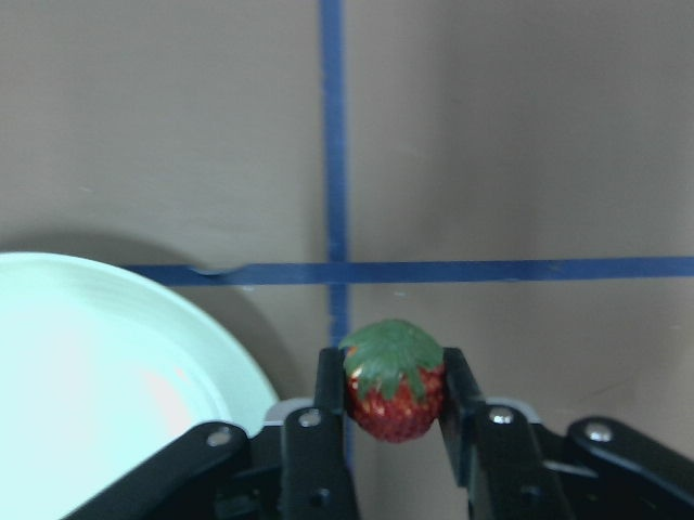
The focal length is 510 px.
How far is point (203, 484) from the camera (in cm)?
9.6
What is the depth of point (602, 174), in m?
0.225
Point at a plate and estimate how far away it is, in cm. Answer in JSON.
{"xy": [114, 365], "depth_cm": 21.9}
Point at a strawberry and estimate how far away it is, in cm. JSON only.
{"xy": [394, 360], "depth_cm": 13.3}
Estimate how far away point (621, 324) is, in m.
0.241
